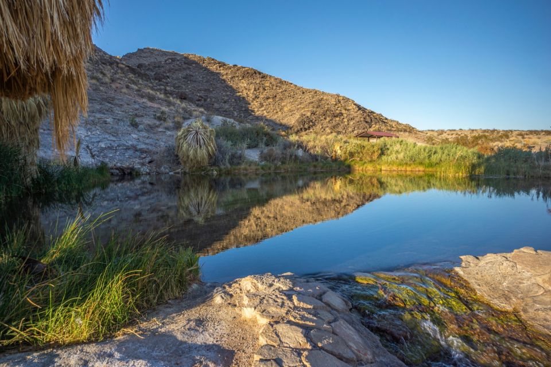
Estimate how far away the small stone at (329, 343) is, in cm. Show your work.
Opposite edges: (308, 333), (356, 357)
Actual size ≈ 35.5 cm
Size in pixels = √((356 − 308)² + (357 − 333)²) = 54 px
Focal length ≈ 330 px
Depth = focal length × actual size ÷ size in pixels = 330 × 35.5 ÷ 54 = 216.9 cm
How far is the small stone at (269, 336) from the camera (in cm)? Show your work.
Opposite edges: (269, 323), (269, 344)
Actual size ≈ 14.1 cm
Size in pixels = 344 − 323 = 21 px
Depth = focal length × actual size ÷ size in pixels = 330 × 14.1 ÷ 21 = 221.6 cm
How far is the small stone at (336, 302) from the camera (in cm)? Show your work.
Opposite edges: (323, 293), (348, 310)
Actual size ≈ 27.1 cm
Size in pixels = √((348 − 323)² + (310 − 293)²) = 30 px
Depth = focal length × actual size ÷ size in pixels = 330 × 27.1 ÷ 30 = 298.1 cm
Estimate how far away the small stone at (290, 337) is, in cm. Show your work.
Opposite edges: (274, 324), (310, 347)
Actual size ≈ 28.6 cm
Size in pixels = √((310 − 274)² + (347 − 324)²) = 43 px
Depth = focal length × actual size ÷ size in pixels = 330 × 28.6 ÷ 43 = 219.5 cm
